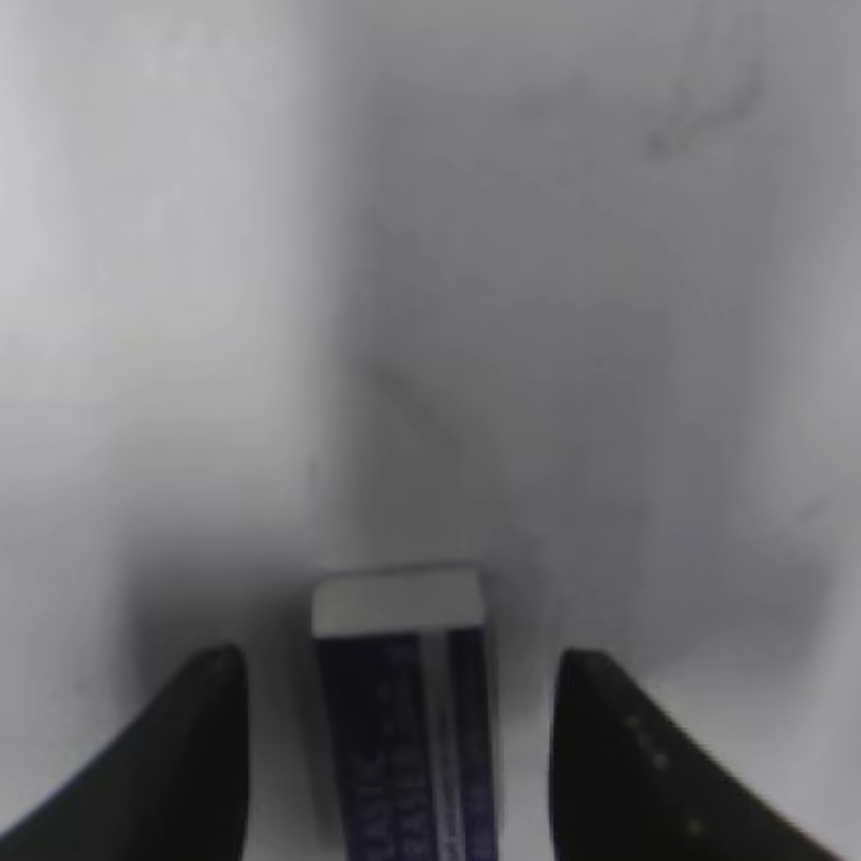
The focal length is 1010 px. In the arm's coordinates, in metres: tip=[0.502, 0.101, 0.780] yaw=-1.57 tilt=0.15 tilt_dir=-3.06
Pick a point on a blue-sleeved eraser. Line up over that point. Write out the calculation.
Blue-sleeved eraser: at (411, 736)
Where the gripper would land: (396, 720)
Error right in the image ≈ 0.002 m
Error up in the image ≈ 0.001 m
Image right, in the arm's axes = (cos(yaw), sin(yaw)) = (cos(-1.57), sin(-1.57)) = (0.001, -1.000)
Image up, in the arm's axes = (-sin(yaw), cos(yaw)) = (1.000, 0.001)
Move = error right × image right + error up × image up = 0.002 × (0.001, -1.000) + 0.001 × (1.000, 0.001) = (0.001, -0.002) m
Goal = tip + move = (0.502, 0.101) + (0.001, -0.002) = (0.503, 0.099) m
Distance to move = √(0.001² + (-0.002)²) = 0.002 m
Lined up already (within 0.02 m)? 0.002 < 0.02, so yes
